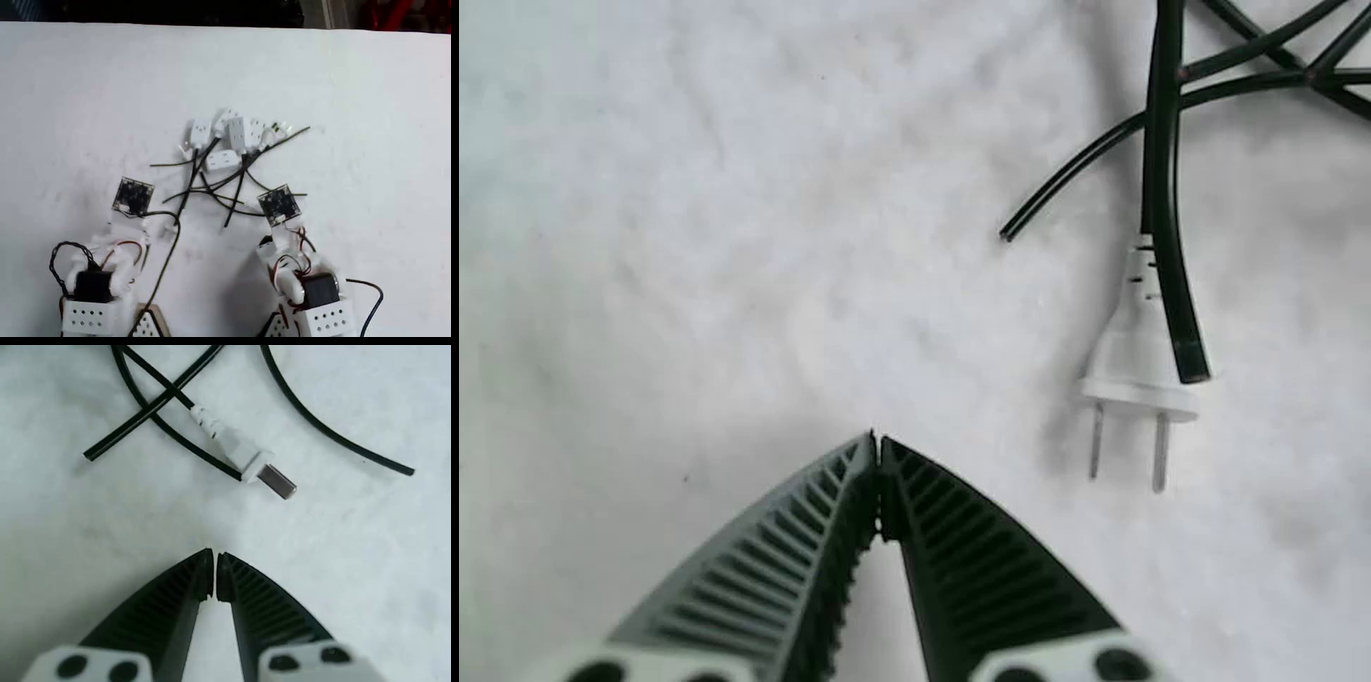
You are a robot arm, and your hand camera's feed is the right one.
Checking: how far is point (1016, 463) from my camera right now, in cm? Approximately 12.6 cm
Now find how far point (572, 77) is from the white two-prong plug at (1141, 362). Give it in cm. Approximately 13.8 cm
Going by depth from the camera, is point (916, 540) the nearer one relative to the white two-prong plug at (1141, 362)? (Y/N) Y
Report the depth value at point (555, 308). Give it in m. Approximately 0.141 m
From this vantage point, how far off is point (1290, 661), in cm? Approximately 11.8 cm
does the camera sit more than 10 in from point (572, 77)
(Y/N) N
